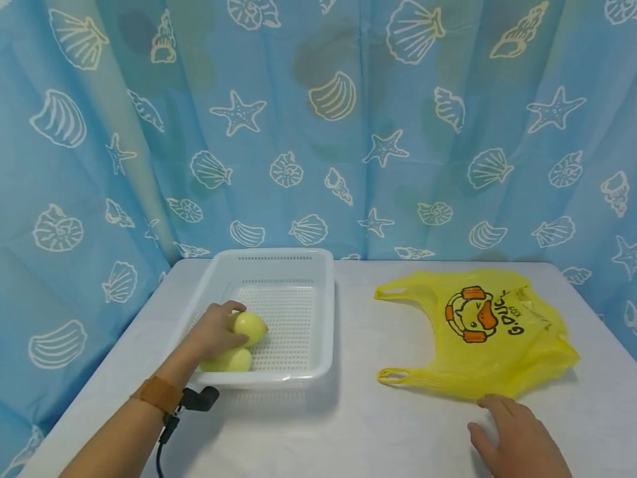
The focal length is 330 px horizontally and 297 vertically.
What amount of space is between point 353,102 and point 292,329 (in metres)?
0.51

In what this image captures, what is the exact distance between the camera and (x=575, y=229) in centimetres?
76.9

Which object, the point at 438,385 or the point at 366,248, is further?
the point at 366,248

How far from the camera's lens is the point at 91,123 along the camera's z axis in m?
0.62

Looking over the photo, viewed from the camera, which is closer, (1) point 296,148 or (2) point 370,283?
(1) point 296,148

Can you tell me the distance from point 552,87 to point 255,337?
0.75 m

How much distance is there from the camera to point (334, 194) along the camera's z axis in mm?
758

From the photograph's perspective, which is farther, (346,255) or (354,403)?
(346,255)

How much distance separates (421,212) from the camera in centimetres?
76.1

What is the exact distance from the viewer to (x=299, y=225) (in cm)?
82.2

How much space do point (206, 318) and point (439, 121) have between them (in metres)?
0.58

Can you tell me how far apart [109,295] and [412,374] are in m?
0.60

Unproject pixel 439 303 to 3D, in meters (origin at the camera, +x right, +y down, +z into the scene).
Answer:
(0.246, 0.146, 0.655)

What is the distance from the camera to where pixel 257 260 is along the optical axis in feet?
2.49

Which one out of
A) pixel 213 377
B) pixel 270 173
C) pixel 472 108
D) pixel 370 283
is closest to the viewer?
pixel 213 377

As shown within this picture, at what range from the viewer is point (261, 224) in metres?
0.82

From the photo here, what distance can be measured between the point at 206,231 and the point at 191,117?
311 millimetres

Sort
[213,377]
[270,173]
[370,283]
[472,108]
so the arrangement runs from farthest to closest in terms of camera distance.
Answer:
[370,283] > [270,173] > [472,108] > [213,377]

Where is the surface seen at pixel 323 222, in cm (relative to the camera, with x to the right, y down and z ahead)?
(1.3, -4.4, 80.7)

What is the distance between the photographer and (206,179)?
0.75m

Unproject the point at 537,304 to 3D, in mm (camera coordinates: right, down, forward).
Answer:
(426, 141, 615)

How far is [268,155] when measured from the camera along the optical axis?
71.1cm

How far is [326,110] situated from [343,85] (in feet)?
0.18
